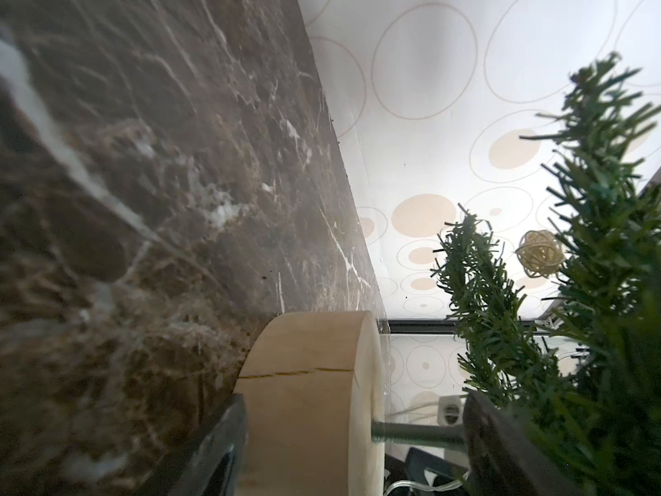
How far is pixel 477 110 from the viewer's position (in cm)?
29.9

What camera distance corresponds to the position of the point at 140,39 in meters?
0.08

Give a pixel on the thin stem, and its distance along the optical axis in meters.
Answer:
(414, 430), 0.134 meters

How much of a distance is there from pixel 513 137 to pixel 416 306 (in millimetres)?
487

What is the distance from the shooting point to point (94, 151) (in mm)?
71

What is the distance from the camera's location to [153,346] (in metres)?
0.08

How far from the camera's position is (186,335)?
0.310 feet

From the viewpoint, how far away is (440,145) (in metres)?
0.34

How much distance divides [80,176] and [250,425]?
90 mm

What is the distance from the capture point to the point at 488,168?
35.8 centimetres

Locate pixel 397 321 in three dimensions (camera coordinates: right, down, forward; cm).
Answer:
(19.9, 20.2, 80.4)

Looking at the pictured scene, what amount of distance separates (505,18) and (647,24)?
121mm

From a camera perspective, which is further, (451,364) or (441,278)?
(451,364)

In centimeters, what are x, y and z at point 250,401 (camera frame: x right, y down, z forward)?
(-3.0, 5.6, 11.0)

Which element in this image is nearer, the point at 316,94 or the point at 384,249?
the point at 316,94

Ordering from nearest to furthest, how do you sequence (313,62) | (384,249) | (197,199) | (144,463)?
(144,463) → (197,199) → (313,62) → (384,249)

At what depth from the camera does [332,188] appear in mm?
268

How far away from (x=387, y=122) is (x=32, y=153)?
1.048ft
